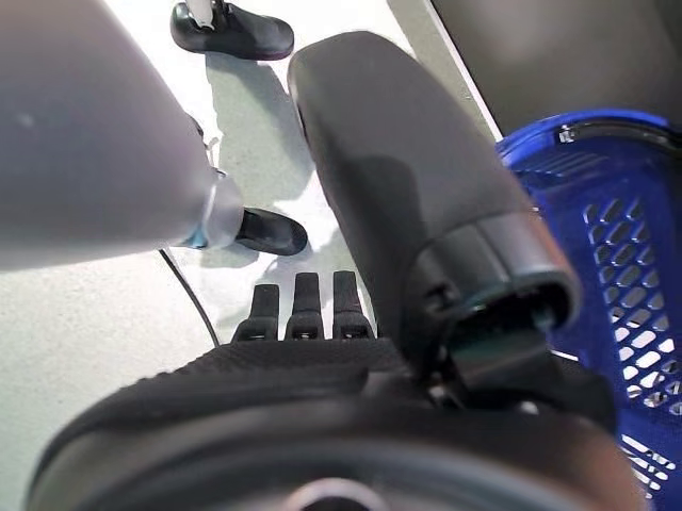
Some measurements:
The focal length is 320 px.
estimated depth of the basket at 629,245 (centimetres): 38.0
estimated depth of pixel 651,326 (centimetres): 37.9
estimated depth of pixel 630,120 (centimetres): 29.2
estimated depth of pixel 581,227 (centimetres): 42.3
